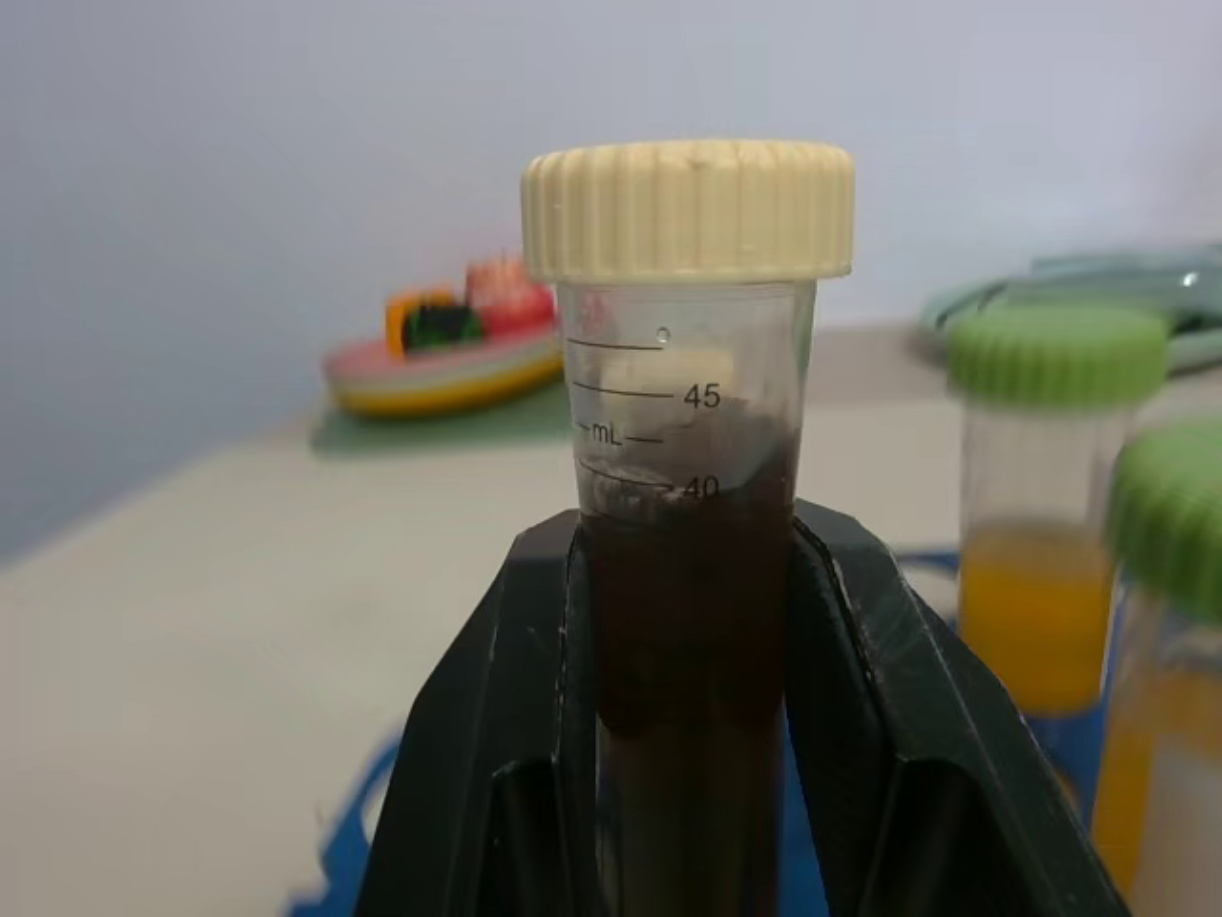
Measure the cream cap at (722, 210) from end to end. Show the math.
Physical size ≈ 3.2 cm
Endpoints: (524, 215), (852, 208)
Size in pixels = √((852 − 524)² + (215 − 208)²) = 328 px
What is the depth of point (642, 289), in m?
0.070
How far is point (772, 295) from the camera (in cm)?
7.1
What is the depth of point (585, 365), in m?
0.077
